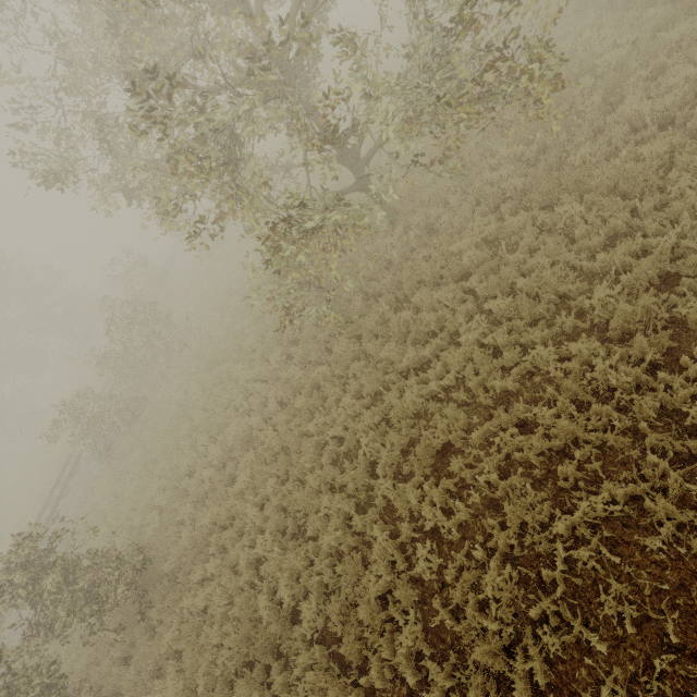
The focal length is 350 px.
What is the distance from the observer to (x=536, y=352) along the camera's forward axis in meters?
6.02

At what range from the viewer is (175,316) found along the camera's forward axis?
22531mm

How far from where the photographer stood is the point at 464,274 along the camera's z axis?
344 inches

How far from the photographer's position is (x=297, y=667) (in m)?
6.15

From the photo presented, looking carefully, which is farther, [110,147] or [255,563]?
[110,147]

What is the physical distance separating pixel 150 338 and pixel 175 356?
71.7 inches

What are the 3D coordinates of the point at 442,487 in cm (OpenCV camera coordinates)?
(165, 243, 610)

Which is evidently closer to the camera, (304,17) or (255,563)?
(304,17)

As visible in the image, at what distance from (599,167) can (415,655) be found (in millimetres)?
9789

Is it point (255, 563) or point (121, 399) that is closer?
point (255, 563)

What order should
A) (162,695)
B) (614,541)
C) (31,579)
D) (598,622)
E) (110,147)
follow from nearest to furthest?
(598,622)
(614,541)
(162,695)
(31,579)
(110,147)

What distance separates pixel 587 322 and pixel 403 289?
483 centimetres

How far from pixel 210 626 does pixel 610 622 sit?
7797 mm

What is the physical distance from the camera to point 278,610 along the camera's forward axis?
701 cm

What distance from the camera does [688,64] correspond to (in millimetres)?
7402

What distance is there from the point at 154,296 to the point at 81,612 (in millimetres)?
19668

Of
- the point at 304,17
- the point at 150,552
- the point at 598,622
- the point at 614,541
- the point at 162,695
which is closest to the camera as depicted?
the point at 598,622

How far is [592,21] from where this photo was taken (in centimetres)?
1034

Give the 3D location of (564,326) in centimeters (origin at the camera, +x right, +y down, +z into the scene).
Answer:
(383, -40, 618)

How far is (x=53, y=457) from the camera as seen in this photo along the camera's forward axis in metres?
21.4

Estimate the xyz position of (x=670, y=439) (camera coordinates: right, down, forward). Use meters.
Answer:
(3.95, 1.12, 4.28)

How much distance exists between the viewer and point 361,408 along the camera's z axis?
826cm
